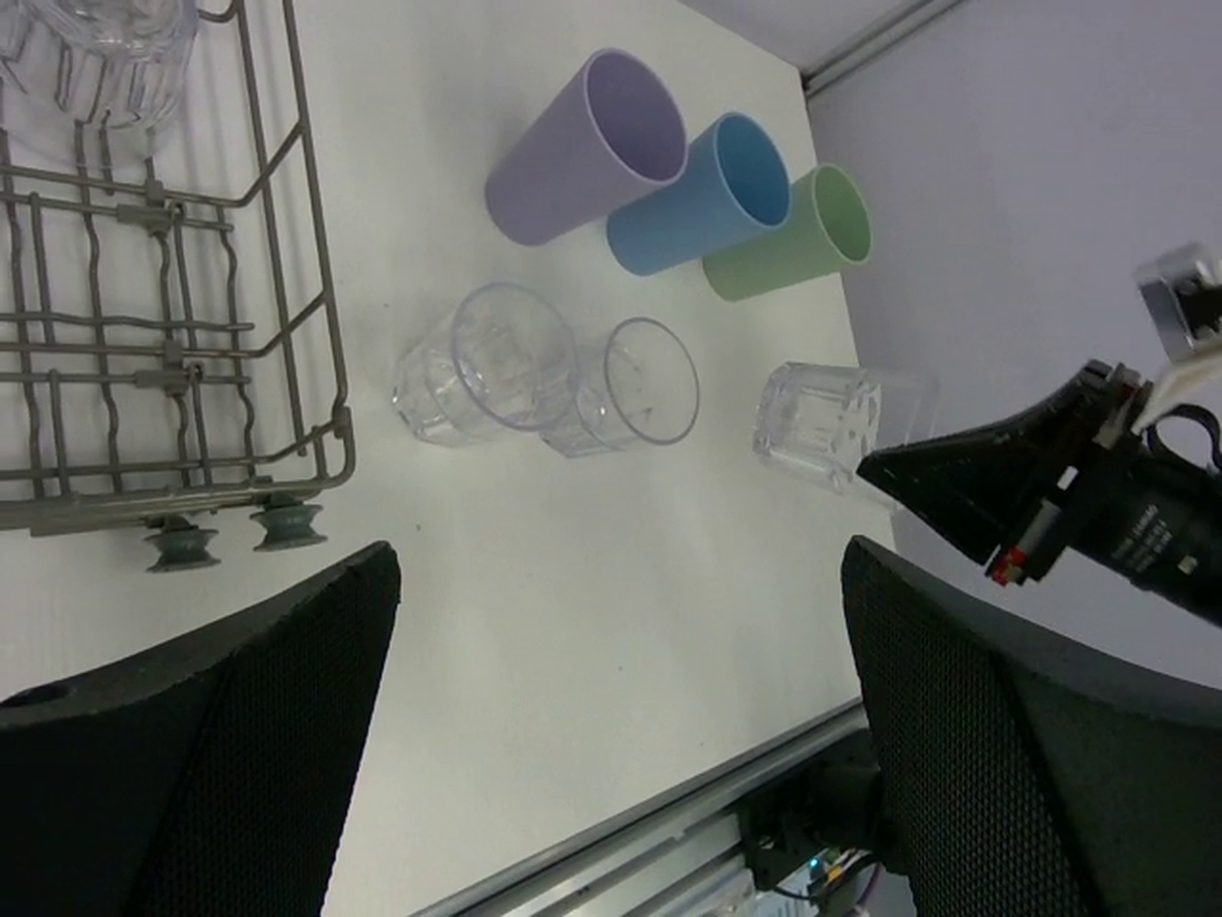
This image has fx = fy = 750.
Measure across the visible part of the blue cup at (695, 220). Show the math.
True size ≈ 14.2 cm
Edges: (635, 274), (776, 148)
Size in pixels = √((776 − 635)² + (274 − 148)²) = 189 px
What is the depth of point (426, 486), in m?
0.45
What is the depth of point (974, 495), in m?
0.36
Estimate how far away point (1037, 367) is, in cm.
76.9
